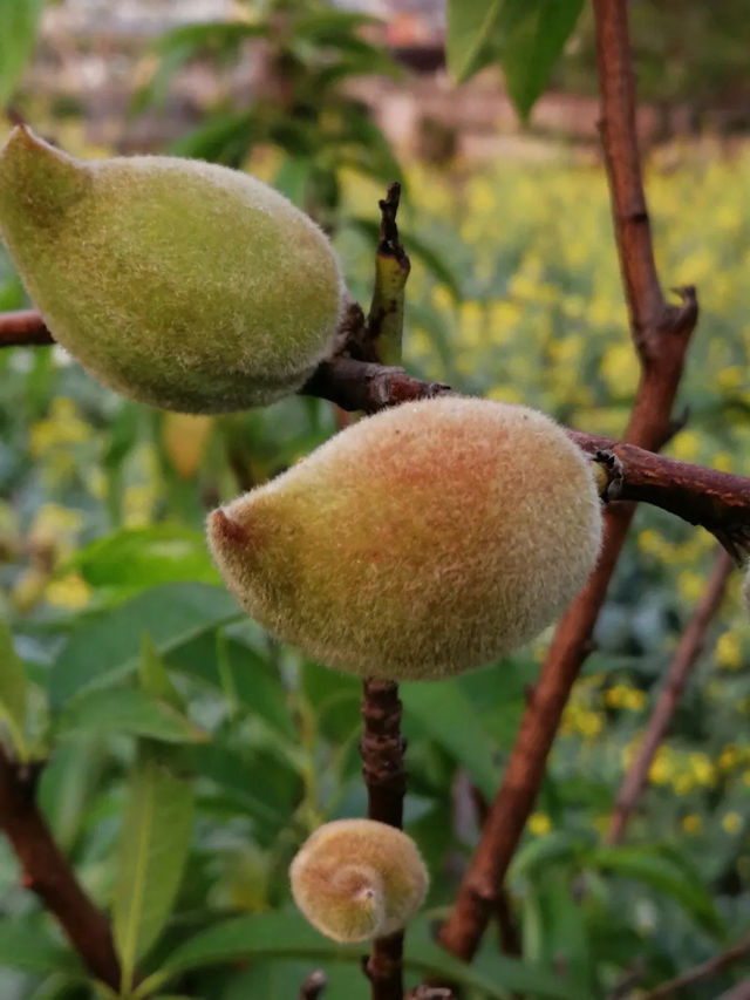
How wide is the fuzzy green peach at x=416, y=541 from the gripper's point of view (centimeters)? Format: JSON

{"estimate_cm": 2.8}

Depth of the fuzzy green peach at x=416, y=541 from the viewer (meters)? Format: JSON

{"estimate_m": 0.157}

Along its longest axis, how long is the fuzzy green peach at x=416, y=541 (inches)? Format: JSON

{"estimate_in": 1.5}

